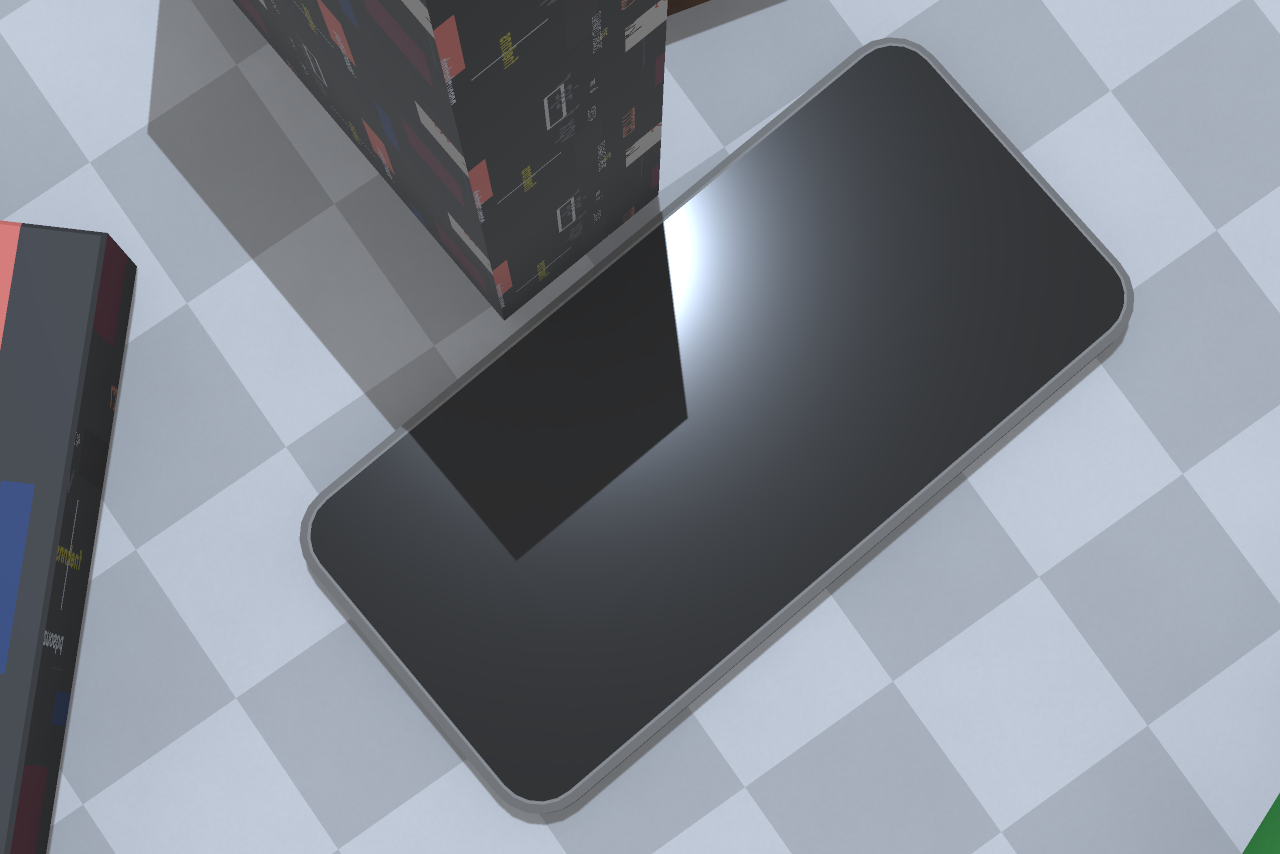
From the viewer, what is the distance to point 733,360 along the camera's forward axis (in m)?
0.422

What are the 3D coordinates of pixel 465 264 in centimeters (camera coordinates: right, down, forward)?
(-3.0, -2.8, 41.9)

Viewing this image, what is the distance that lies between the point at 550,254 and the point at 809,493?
0.060 meters

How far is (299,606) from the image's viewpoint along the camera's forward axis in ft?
1.388

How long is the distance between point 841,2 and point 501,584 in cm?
12.2

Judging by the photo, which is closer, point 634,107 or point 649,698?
point 634,107

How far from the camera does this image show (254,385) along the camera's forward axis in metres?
0.429

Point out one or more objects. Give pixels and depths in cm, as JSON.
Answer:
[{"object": "phone", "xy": [715, 423], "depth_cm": 42.0}]

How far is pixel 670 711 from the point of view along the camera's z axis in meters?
0.413

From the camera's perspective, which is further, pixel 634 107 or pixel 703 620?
pixel 703 620

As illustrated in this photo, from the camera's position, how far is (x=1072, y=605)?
424 mm

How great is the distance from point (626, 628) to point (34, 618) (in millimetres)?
97

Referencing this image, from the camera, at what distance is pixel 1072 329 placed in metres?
0.423

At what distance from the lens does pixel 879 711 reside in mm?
421

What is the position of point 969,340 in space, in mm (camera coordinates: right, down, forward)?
(57, -15, 423)

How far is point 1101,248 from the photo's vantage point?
1.398ft

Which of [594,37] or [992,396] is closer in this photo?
[594,37]

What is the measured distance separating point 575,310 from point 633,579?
0.048 m
